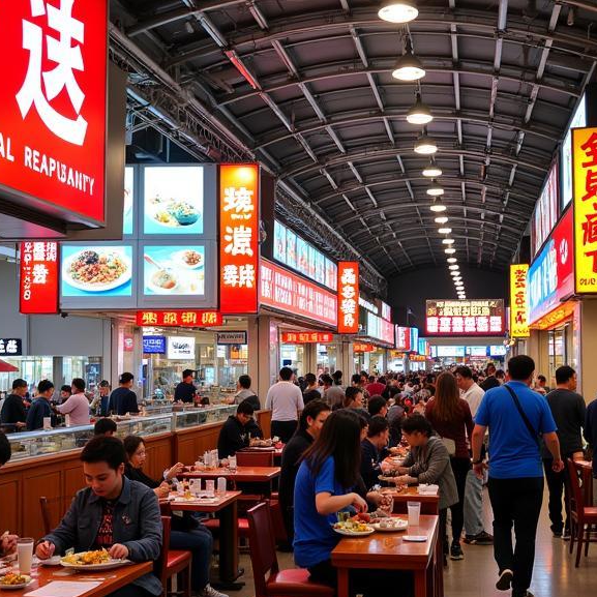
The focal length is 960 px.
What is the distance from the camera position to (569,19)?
13.8 metres

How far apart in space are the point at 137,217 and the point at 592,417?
8.30m

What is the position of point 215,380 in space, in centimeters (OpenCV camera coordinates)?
(-255, 252, 2981)

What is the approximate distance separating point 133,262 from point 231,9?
417cm

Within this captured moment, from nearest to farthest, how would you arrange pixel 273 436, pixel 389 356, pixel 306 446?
1. pixel 306 446
2. pixel 273 436
3. pixel 389 356

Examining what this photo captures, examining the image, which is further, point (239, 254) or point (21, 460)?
point (239, 254)

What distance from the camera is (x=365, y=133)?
22.3 meters

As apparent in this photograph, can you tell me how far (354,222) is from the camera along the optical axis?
3440cm

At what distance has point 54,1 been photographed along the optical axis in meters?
7.12

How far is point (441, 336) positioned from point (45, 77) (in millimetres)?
40274

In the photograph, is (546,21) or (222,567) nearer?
(222,567)

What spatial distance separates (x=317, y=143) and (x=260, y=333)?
4.63 metres

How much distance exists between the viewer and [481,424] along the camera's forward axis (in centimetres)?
812

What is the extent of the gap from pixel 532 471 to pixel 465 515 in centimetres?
362

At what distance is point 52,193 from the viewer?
23.0ft

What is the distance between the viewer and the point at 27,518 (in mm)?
8472

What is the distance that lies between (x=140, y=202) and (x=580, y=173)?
678 cm

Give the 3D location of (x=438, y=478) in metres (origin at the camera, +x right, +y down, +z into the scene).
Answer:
(1.18, 1.51, 8.07)

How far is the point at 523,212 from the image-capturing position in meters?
31.3

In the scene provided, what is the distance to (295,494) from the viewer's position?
5.83 meters

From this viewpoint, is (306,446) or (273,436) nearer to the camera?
(306,446)

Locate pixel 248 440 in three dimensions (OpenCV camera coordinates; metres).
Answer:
(-0.60, 1.72, 11.73)

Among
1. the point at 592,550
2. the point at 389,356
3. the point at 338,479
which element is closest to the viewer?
the point at 338,479
